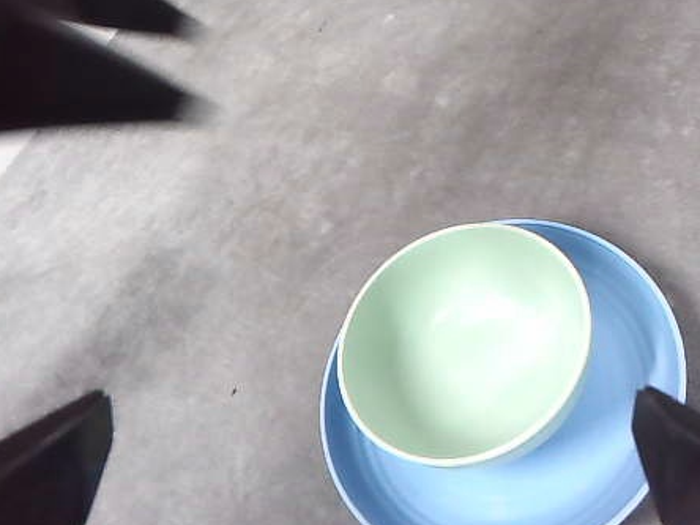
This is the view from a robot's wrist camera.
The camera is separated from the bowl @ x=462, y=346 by 41.8 centimeters.
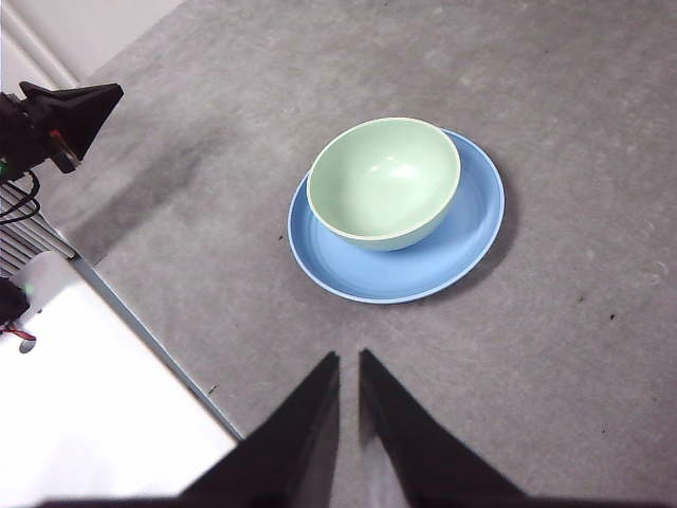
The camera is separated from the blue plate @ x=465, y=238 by 42.3 centimeters.
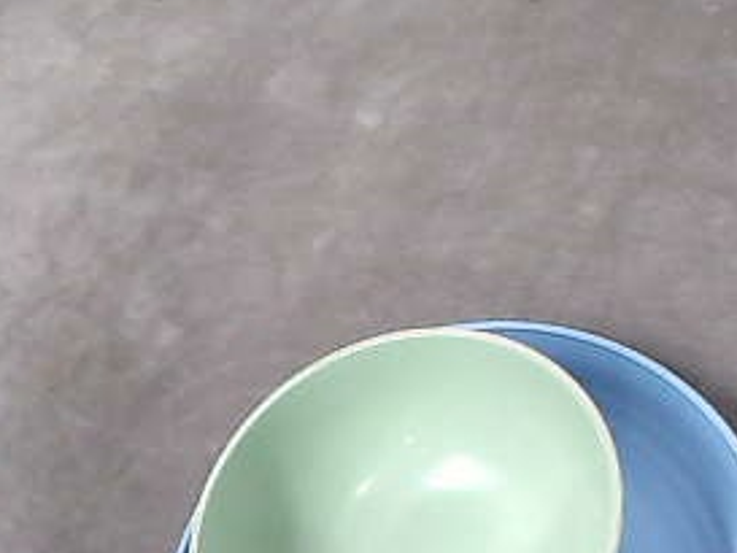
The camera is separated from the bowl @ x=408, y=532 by 41.7 centimeters.
